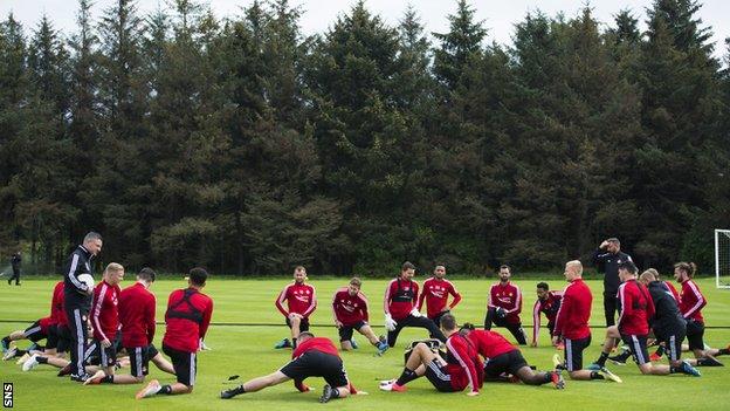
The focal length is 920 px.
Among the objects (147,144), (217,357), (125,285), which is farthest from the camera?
(147,144)

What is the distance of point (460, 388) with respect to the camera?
14.3m

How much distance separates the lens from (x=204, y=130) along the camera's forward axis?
6756 centimetres

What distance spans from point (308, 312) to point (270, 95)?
51224 millimetres

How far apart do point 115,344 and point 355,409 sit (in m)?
4.96

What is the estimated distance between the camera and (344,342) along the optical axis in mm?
20609

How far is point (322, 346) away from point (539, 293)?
9176 mm

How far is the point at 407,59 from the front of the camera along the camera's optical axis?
70750 mm

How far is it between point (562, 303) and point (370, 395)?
158 inches

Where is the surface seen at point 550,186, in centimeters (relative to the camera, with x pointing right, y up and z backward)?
(1368, 138, -6806)

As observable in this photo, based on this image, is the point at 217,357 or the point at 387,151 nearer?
the point at 217,357

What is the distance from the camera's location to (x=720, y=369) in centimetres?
1697

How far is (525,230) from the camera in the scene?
69.8 meters

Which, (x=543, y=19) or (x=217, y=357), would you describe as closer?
(x=217, y=357)

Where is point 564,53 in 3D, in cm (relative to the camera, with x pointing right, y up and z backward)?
(1505, 1147, -6962)

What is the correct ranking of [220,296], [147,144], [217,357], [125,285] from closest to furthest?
[217,357] < [220,296] < [125,285] < [147,144]

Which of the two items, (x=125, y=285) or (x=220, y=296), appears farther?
(x=125, y=285)

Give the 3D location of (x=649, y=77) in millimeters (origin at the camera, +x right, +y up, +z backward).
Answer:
(21338, 9552, -69125)

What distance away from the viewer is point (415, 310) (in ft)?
67.3

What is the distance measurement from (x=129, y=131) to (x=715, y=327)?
52866 mm

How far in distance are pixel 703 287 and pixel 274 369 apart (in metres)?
32.5

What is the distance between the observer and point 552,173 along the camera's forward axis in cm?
6831

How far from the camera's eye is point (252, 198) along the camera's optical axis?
6938 centimetres
